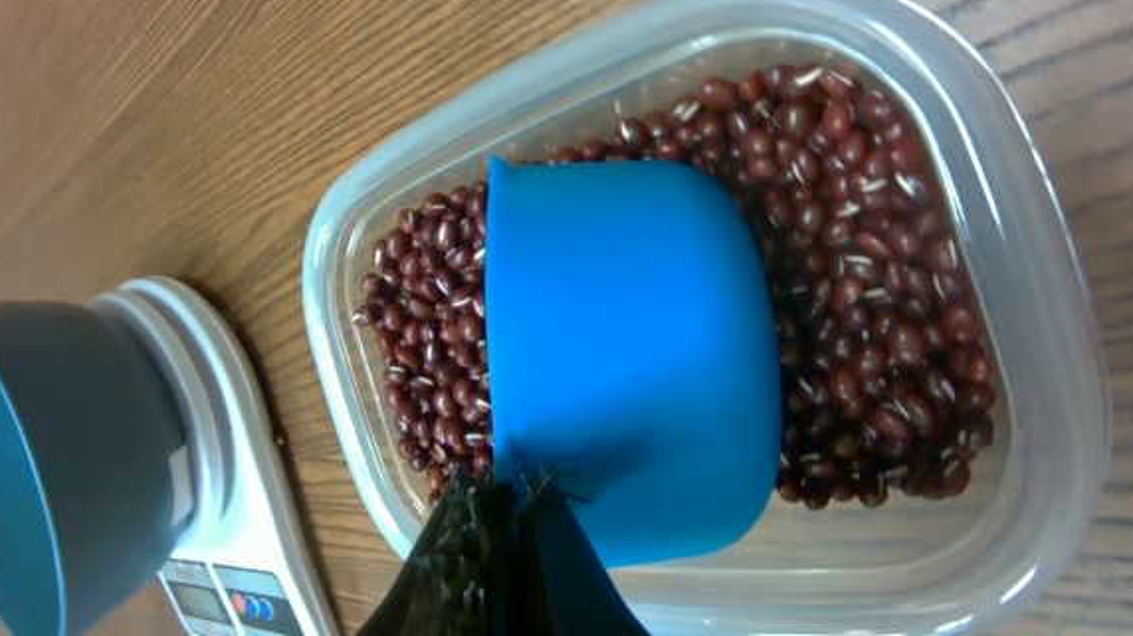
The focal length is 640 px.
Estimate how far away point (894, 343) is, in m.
0.120
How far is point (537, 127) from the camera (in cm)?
13.7
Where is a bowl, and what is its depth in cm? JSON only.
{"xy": [920, 567], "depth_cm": 10.6}
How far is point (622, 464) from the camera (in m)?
0.105
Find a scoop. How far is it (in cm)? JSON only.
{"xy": [630, 312], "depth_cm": 10.8}
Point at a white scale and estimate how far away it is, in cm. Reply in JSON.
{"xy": [238, 573], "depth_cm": 33.7}
